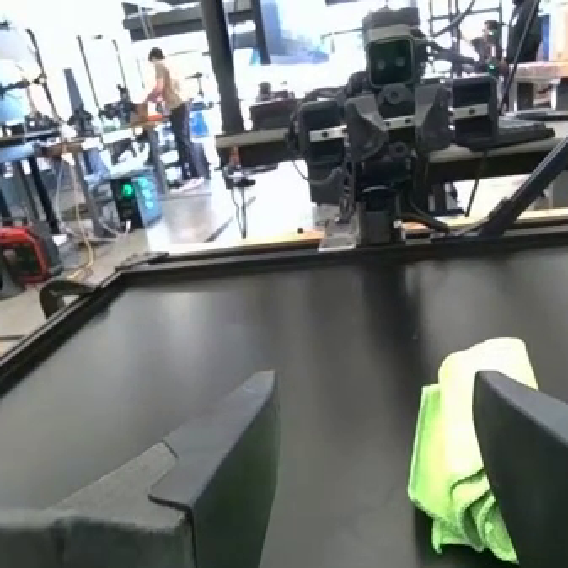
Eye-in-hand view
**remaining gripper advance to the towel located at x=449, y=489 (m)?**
I'd say 0.123 metres.

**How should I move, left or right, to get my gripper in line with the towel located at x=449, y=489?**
I'd say right.

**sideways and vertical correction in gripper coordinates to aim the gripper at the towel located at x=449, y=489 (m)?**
Move the gripper 0.048 metres to the right and 0.118 metres down.

